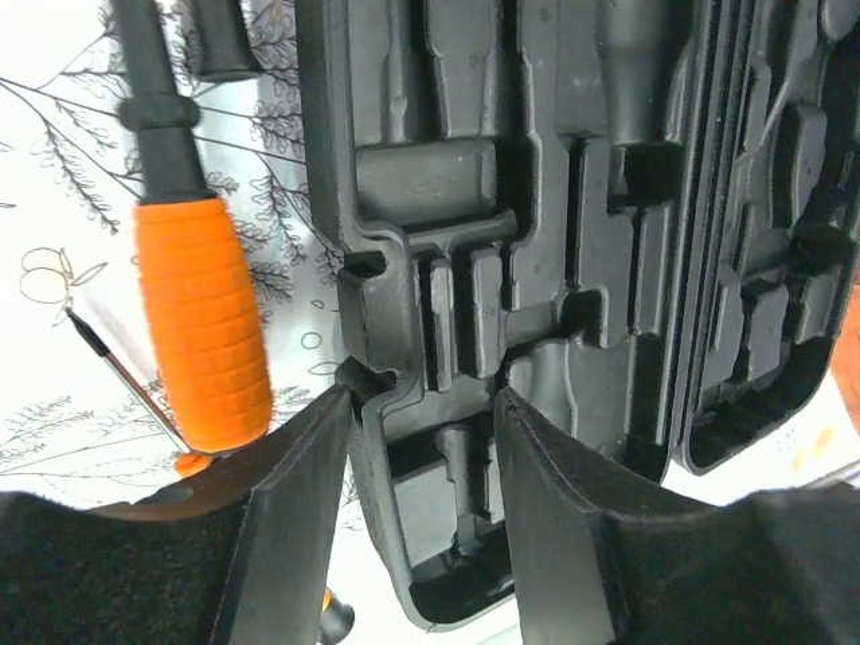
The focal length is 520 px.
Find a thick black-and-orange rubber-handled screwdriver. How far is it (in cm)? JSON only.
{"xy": [195, 278], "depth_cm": 11.8}
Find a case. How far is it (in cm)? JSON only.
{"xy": [586, 202], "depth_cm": 17.2}
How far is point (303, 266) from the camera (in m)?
0.154
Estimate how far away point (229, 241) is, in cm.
12.2
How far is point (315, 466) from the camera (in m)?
0.102
